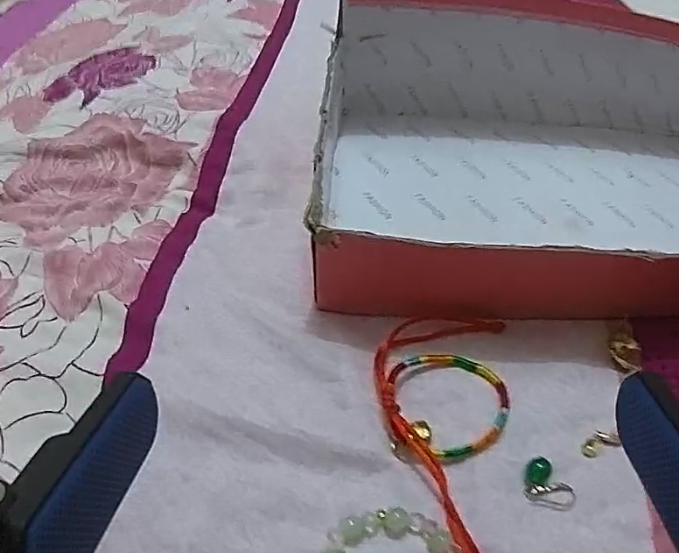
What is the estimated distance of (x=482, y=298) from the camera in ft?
0.671

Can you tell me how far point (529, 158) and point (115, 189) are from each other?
0.236m

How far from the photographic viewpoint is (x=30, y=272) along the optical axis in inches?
9.28

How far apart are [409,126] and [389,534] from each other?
9.12 inches

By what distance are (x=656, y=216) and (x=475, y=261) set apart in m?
0.144

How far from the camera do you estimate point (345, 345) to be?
0.208 meters

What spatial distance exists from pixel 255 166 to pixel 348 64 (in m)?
0.084

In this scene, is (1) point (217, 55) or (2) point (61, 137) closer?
(2) point (61, 137)

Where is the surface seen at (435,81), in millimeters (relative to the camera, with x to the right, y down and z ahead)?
(57, -117, 305)

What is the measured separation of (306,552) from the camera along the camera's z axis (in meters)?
0.156

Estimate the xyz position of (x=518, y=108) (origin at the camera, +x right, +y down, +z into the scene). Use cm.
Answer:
(11.3, -10.6, 31.5)

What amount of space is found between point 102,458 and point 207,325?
0.427 ft

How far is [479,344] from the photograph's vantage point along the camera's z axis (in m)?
0.207

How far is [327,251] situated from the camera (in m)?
0.193

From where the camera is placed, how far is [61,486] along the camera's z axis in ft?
0.239

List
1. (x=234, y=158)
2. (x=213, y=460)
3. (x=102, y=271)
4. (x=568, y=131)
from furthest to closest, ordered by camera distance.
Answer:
(x=568, y=131) → (x=234, y=158) → (x=102, y=271) → (x=213, y=460)

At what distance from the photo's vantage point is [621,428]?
0.101 meters

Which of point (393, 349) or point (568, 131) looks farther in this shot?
point (568, 131)

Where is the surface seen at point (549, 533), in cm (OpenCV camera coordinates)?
(6.7, 8.7, 15.4)

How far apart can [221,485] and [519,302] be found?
0.131 m

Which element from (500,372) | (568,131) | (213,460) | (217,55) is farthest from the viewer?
(217,55)

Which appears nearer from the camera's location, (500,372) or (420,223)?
(500,372)

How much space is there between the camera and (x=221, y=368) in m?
0.202
